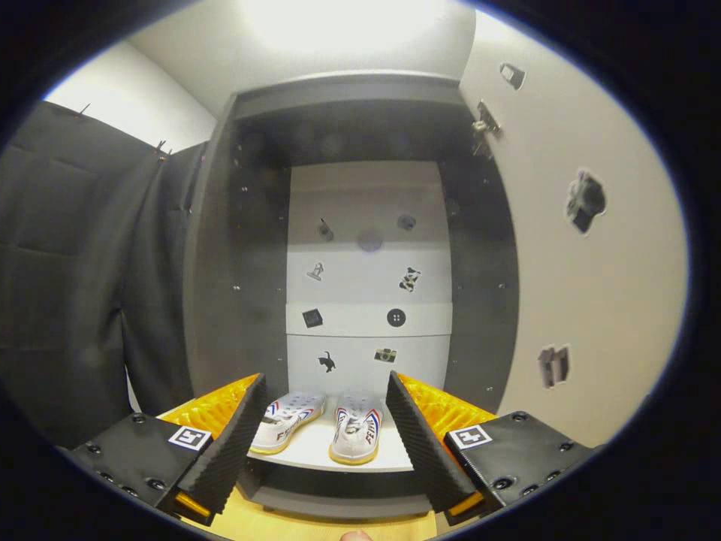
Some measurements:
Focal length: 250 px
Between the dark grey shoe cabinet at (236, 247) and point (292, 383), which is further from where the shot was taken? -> It would be point (292, 383).
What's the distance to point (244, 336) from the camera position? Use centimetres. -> 30.0 centimetres or so.
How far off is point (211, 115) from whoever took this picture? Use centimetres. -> I'd say 132.8 centimetres.
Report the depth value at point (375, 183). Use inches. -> I'd say 20.9 inches.
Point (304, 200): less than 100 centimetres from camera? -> yes
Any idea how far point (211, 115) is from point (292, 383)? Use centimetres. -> 220.6 centimetres
